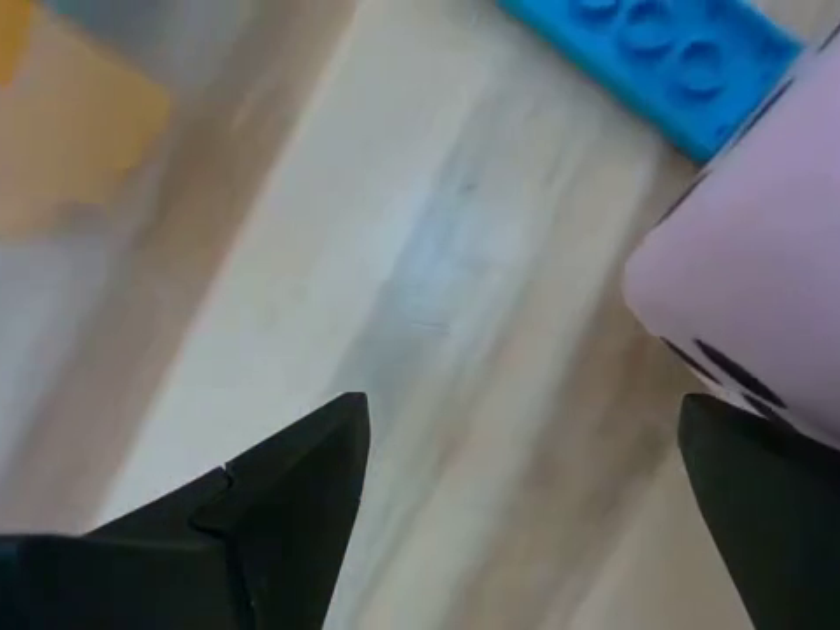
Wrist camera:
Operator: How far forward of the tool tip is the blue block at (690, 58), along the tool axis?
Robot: Looks like 5.4 cm.
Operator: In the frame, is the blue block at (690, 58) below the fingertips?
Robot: No.
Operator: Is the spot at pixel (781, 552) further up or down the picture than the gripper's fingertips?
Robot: The spot at pixel (781, 552) is further down in the picture.
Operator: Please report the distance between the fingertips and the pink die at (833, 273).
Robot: The fingertips are 6.1 cm from the pink die at (833, 273).
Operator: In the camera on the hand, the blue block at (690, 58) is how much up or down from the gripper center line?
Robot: Target offset 6.8 cm up.
